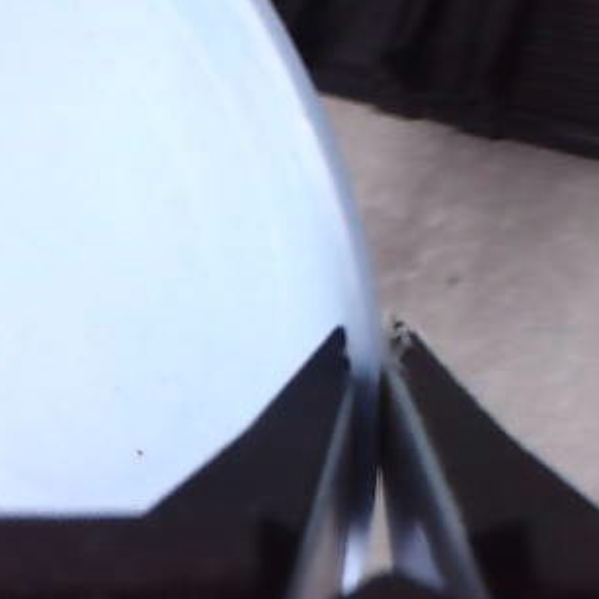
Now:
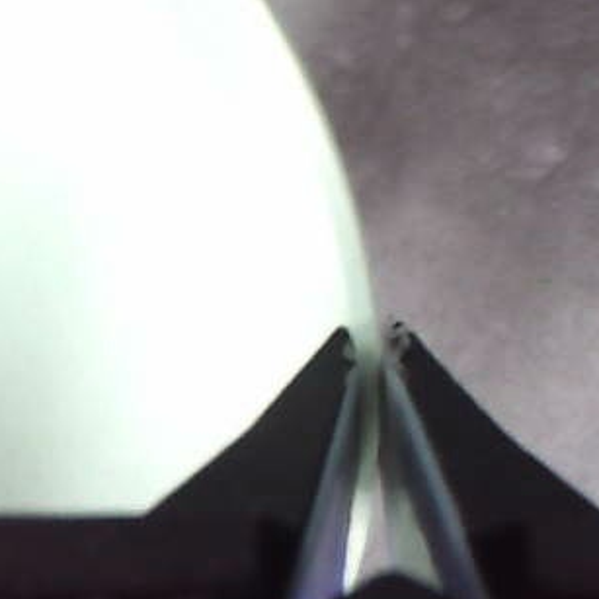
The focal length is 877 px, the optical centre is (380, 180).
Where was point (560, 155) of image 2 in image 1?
hidden
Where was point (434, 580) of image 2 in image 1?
on the gripper
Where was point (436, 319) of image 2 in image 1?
hidden
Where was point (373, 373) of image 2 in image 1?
on the gripper
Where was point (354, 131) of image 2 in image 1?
hidden
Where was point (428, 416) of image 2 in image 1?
on the gripper
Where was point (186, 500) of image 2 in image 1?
on the gripper
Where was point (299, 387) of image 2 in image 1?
on the gripper
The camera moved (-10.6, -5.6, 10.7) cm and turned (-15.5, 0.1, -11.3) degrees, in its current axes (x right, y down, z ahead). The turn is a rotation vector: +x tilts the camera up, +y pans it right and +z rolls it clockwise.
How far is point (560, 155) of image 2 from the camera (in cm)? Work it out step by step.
Match in image 1: hidden, so can't triangulate
Depth by eye ~ 36.6 cm
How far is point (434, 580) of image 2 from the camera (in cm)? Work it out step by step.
Match in image 1: it moves with the camera, so can't triangulate
Depth by eye ~ 8.7 cm
